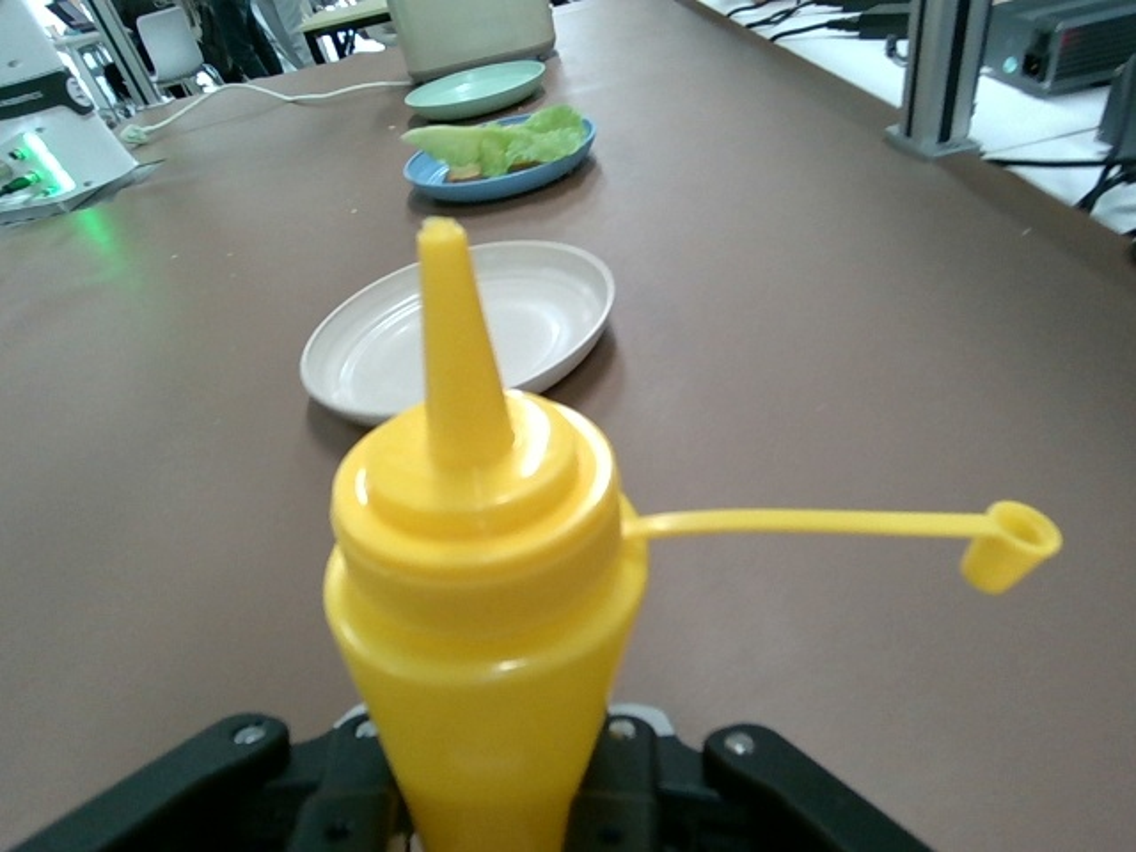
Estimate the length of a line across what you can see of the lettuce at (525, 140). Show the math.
Actual size ≈ 14.7 cm
Edge pixels: (431, 156), (584, 131)
Size in the image = √((584 - 431)² + (156 - 131)²) = 155 px
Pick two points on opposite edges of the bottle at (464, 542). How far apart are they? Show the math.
Actual size ≈ 4.3 cm
Edge pixels: (333, 503), (642, 597)
Size in the image = √((642 - 333)² + (597 - 503)²) = 323 px
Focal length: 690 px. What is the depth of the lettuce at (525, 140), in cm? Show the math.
Distance from the camera = focal length · actual size / size in the image = 690 · 14.7 / 155 = 65.4 cm
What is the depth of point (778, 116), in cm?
68.9
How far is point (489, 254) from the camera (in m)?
0.501
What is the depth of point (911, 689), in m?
0.225
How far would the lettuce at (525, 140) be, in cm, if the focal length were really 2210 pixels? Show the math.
Distance from the camera = focal length · actual size / size in the image = 2210 · 14.7 / 155 = 209.6 cm
